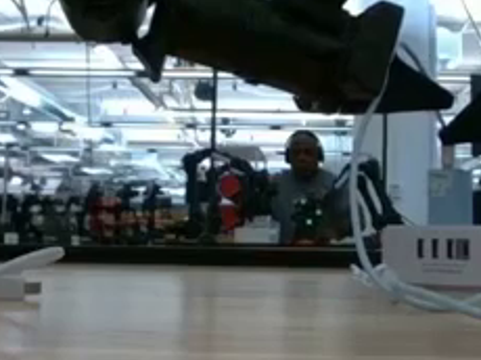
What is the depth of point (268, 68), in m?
0.452
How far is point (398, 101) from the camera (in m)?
0.463
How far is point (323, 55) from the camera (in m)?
0.446
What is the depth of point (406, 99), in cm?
46.6
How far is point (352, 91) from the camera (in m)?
0.391
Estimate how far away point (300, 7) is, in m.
0.456
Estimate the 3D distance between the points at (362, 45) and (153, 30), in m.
0.143
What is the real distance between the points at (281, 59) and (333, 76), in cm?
5.4
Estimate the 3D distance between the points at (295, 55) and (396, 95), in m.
0.074
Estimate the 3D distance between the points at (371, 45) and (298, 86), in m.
0.091
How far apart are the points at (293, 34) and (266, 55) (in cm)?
2.2
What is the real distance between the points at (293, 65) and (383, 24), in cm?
8.3
